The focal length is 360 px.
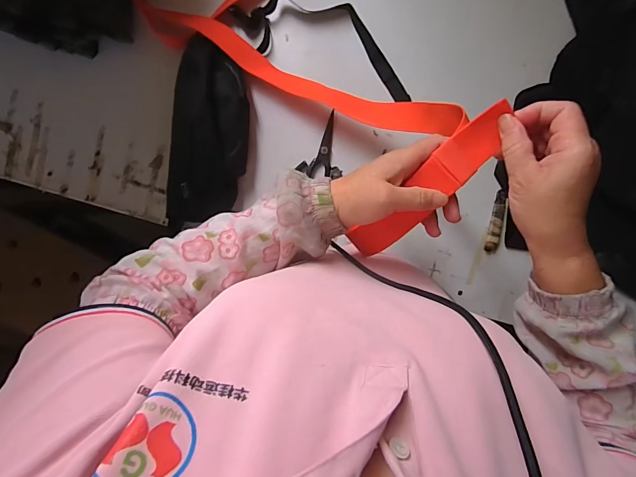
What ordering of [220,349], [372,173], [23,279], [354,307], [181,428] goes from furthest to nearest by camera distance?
[23,279] → [372,173] → [354,307] → [220,349] → [181,428]

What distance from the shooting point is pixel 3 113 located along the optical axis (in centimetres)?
63.2

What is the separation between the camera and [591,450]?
221 mm

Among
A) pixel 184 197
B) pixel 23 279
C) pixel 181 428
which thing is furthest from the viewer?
pixel 23 279

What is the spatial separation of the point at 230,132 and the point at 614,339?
0.528 metres

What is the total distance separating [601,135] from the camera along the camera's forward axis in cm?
54.9

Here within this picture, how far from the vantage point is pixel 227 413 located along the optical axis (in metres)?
0.203

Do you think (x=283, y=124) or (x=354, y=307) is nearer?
(x=354, y=307)

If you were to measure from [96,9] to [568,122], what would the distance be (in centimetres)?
64.3

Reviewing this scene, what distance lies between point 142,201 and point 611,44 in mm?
787

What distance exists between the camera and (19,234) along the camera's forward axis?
89.0cm

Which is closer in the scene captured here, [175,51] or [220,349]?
[220,349]

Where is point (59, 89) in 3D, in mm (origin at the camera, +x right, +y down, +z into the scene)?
(-420, -244, 618)

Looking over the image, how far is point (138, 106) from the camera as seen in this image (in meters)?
0.610

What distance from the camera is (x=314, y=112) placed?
606 millimetres

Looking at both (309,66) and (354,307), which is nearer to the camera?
(354,307)

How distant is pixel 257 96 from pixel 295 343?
0.480m

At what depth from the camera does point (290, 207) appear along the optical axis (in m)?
0.323

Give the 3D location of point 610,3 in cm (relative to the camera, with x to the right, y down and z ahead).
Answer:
(44.2, -35.4, 52.5)

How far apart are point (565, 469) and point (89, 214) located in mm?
1177

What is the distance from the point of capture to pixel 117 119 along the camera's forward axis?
2.039 ft

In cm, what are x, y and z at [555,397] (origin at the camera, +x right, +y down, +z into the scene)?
(15.7, 10.4, 23.2)

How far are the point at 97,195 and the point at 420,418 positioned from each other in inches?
25.12
